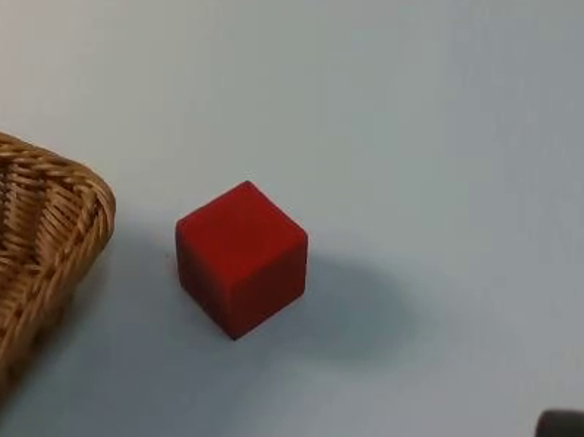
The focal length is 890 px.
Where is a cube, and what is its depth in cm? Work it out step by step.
Pixel: (242, 258)
Edge pixels: (205, 205), (280, 310)
Apparent size = √((280 − 205)² + (310 − 205)²) = 129 px
True size ≈ 7.0 cm
Depth = focal length × true size ÷ apparent size = 890 × 7.0 ÷ 129 = 48.3 cm
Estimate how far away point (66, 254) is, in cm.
43.3
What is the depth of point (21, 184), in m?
0.477
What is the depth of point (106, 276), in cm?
49.8
